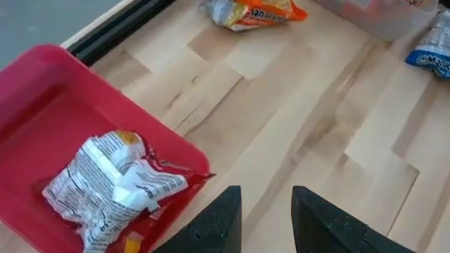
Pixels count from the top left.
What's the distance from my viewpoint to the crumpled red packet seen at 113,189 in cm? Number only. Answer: 22.5
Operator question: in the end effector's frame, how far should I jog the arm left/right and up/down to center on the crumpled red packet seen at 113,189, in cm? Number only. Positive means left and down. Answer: [9.9, 5.2]
